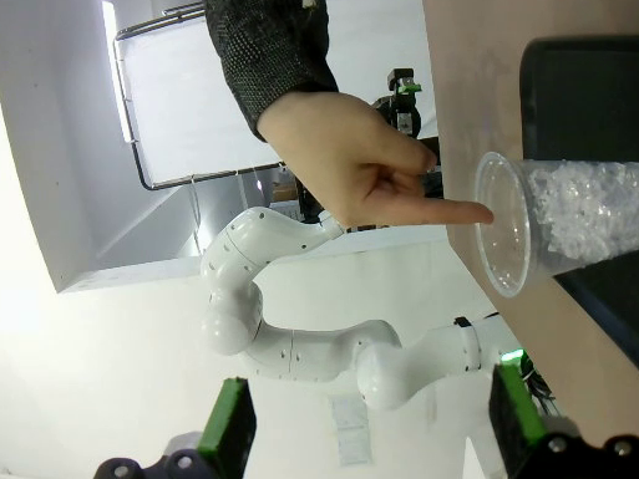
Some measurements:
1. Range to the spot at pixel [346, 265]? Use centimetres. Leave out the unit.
187.8
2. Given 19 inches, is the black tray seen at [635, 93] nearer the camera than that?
yep
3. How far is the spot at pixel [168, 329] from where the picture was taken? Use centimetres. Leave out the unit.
205.5
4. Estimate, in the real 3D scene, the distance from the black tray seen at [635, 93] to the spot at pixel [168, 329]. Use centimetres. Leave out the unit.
210.8
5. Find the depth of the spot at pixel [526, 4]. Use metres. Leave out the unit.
0.420
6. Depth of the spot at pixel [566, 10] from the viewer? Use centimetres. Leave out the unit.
34.4
